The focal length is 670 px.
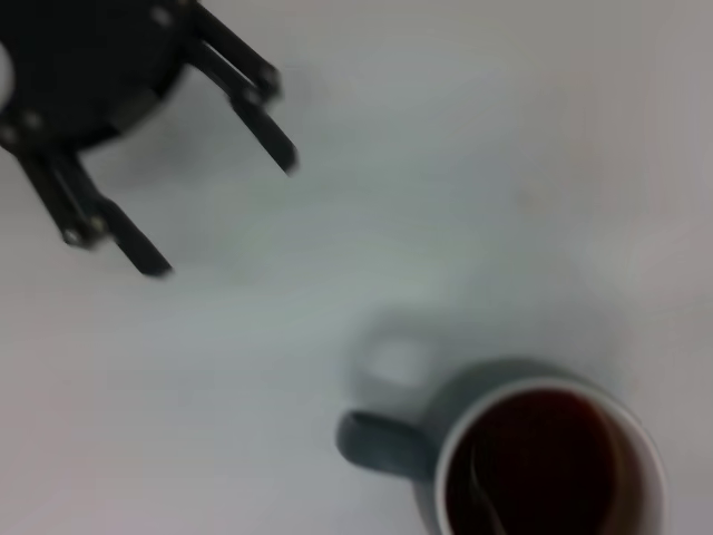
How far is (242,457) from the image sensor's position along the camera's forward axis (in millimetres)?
316

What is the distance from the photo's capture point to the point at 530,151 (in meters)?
0.330

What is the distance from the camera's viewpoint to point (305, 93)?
1.106ft

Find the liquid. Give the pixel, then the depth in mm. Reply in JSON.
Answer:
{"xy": [481, 495], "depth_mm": 296}

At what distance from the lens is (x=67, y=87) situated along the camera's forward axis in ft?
0.717

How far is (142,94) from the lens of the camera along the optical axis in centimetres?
22.0

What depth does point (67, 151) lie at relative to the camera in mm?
230

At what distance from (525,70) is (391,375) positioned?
0.163 m

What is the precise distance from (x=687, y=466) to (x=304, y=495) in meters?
0.176

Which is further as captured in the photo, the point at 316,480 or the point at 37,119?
the point at 316,480

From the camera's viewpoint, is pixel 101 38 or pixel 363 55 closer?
pixel 101 38

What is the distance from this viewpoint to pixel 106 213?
0.236m

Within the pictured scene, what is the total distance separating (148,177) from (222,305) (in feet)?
0.242

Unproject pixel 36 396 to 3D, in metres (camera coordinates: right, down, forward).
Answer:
(-0.155, 0.060, 0.323)

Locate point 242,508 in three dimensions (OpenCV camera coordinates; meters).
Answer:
(-0.056, 0.111, 0.313)

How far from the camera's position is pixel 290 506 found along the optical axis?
0.313 metres

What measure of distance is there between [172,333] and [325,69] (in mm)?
150
